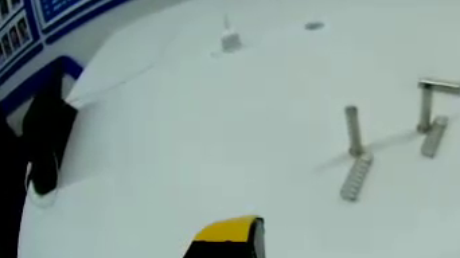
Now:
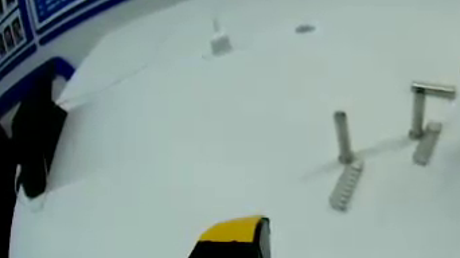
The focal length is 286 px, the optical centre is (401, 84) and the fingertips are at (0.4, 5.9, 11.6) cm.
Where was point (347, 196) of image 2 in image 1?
[357, 187]
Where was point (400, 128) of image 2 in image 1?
[408, 122]
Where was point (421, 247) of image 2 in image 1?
[429, 237]
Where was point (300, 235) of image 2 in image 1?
[309, 225]
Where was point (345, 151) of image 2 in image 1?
[355, 144]
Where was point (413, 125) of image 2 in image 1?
[421, 120]
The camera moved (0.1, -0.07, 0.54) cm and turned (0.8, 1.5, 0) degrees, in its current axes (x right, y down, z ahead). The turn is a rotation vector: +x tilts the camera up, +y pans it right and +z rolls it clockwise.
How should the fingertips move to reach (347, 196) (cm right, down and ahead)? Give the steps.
In image 1: (357, 187)
Lens distortion: small
With the camera's turn undone = (357, 187) rotated by (-0.8, -1.5, 0) degrees = (349, 192)
Disparity in y = 192 - 196 = -4 px, too small to triangulate
Depth ≈ 23.6 cm
Right of the camera ≈ -4.8 cm
Down from the camera ≈ 9.9 cm
Offset = (right, down, depth) - fingertips = (-4.8, 9.9, 23.6) - (0.4, 5.9, 11.6) = (-5.2, 4.0, 12.0) cm
Would the fingertips close on that exact spot? no
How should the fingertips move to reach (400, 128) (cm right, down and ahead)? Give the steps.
In image 1: (408, 122)
Lens distortion: small
With the camera's turn undone = (408, 122) rotated by (-0.8, -1.5, 0) degrees = (401, 126)
Disparity in y = 126 - 128 = -2 px, too small to triangulate
Depth ≈ 31.9 cm
Right of the camera = (x - centre x) × depth / focal length = (400 - 401) × 31.9 / 286 = -0.1 cm
Down from the camera = (y - centre y) × depth / focal length = (128 - 84) × 31.9 / 286 = 4.9 cm
Offset = (right, down, depth) - fingertips = (-0.1, 4.9, 31.9) - (0.4, 5.9, 11.6) = (-0.5, -1.0, 20.3) cm
Would the fingertips close on that exact spot? no
